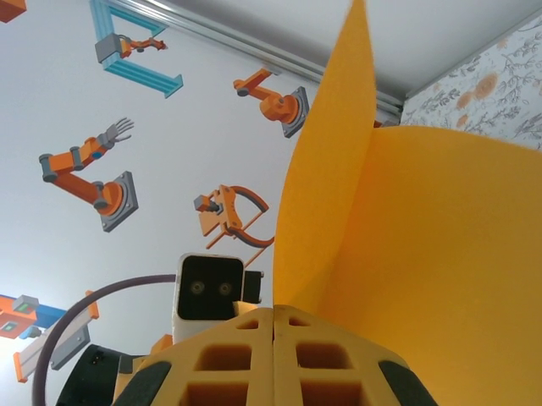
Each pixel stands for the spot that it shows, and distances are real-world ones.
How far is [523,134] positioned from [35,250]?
0.783 m

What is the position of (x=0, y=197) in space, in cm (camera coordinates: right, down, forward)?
(-49.4, -0.9, 60.2)

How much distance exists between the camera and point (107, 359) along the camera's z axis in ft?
0.807

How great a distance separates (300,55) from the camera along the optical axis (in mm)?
756

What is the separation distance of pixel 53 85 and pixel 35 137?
0.109 meters

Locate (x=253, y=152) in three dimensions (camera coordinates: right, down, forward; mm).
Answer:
(-39, -107, 719)

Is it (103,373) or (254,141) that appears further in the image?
(254,141)

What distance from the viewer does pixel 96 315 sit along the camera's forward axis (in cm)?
60.6

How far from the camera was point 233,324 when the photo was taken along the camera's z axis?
0.263 feet

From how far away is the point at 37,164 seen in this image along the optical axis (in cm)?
61.9

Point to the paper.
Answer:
(440, 255)

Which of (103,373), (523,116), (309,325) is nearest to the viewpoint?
(309,325)

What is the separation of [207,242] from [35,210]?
12.54 inches

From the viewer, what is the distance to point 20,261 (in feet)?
1.962

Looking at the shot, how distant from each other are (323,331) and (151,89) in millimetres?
712

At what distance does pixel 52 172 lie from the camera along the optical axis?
2.045ft

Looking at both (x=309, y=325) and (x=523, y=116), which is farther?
(x=523, y=116)

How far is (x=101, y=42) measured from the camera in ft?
2.200
